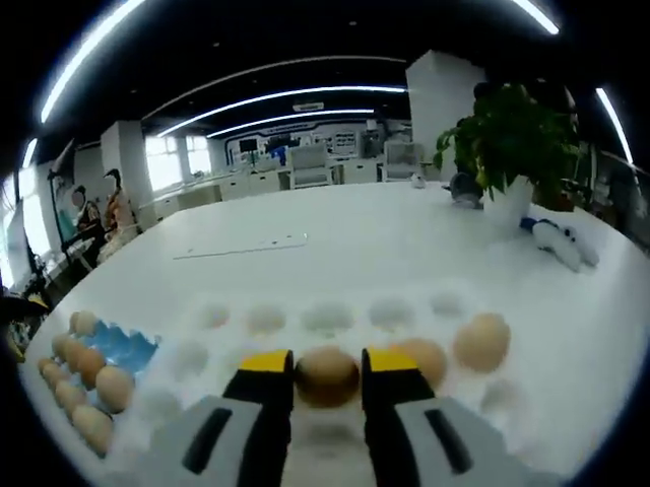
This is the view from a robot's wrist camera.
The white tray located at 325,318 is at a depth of 6 inches.
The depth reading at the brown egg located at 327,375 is 4 inches.
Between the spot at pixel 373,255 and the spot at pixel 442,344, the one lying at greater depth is the spot at pixel 373,255.
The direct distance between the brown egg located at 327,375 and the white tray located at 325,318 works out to 3 inches.
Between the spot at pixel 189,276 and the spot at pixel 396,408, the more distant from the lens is the spot at pixel 189,276.
